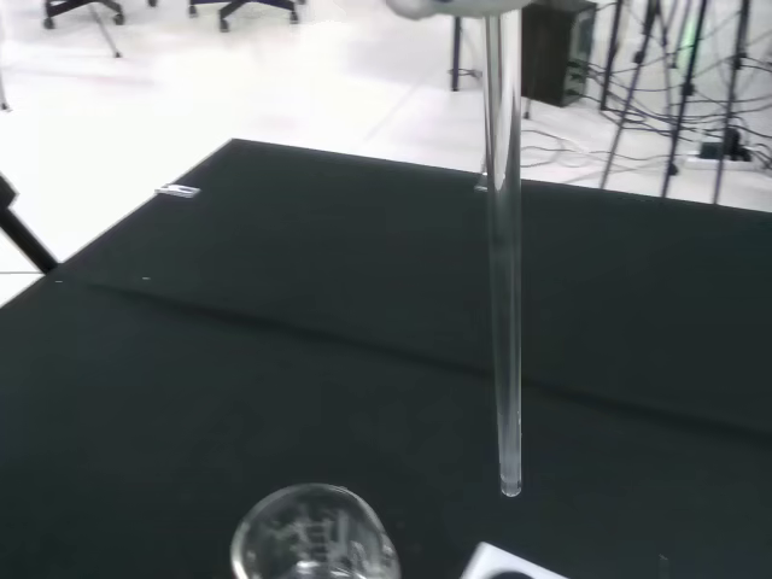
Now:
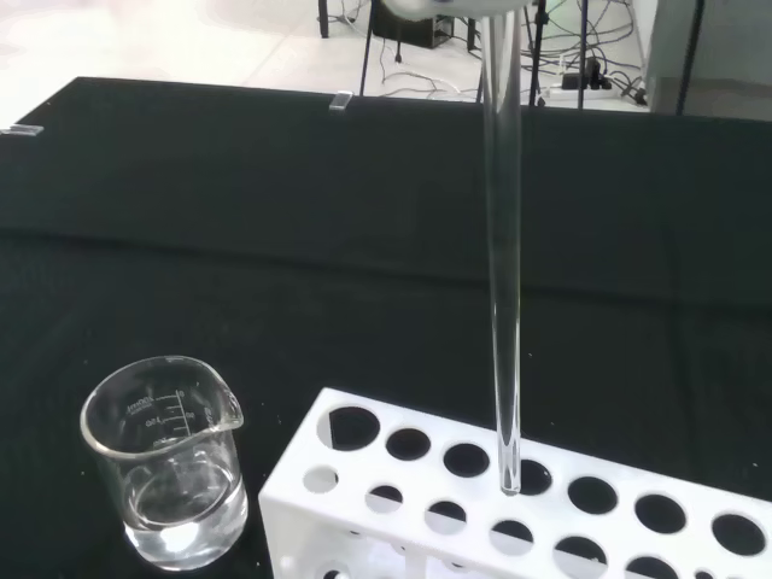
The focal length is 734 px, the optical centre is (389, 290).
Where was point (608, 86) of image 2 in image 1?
[748, 158]
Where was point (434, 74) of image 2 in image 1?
[563, 133]
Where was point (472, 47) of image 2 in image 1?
[604, 108]
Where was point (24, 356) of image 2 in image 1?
[169, 436]
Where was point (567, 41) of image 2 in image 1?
[706, 107]
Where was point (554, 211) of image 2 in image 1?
[719, 329]
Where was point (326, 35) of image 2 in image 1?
[456, 88]
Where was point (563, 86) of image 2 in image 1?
[701, 155]
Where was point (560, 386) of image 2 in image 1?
[730, 546]
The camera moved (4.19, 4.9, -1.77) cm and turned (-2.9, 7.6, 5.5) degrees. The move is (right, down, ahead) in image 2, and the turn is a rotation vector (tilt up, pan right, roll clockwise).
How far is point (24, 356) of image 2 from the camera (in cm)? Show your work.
Same point in image 1: (169, 436)
Lens distortion: small
Corrected for the turn = (169, 436) rotated by (2.9, -7.6, -5.5) degrees = (75, 430)
Disparity in y = 430 - 356 = 74 px
Pixels from centre = 430 - 290 = 140 px
Depth = (focal length · move down - pixels from centre · move ahead) / disparity = (734 · 4.9 - 140 · (-1.77)) / 74 = (3596.6 - (-247.8)) / 74 = 3844.4 / 74 = 52.0 cm
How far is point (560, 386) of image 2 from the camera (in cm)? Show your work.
Same point in image 1: (730, 546)
Lens distortion: small
Corrected for the turn = (730, 546) rotated by (2.9, -7.6, -5.5) degrees = (633, 466)
Disparity in y = 466 - 386 = 80 px
Pixels from centre = 466 - 290 = 176 px
Depth = (focal length · move down - pixels from centre · move ahead) / disparity = (734 · 4.9 - 176 · (-1.77)) / 80 = (3596.6 - (-311.52)) / 80 = 3908.12 / 80 = 48.9 cm
